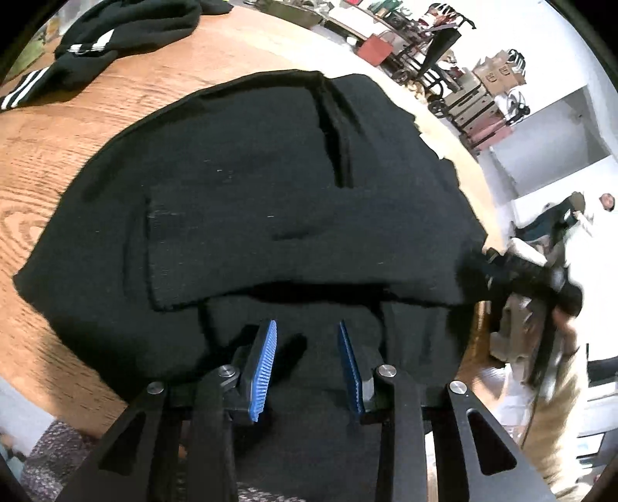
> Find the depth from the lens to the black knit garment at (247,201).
6.5 inches.
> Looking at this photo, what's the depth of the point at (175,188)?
5.6 inches.
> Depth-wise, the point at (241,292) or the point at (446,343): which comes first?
The point at (241,292).
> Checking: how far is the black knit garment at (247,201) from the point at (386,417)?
6.1 inches.
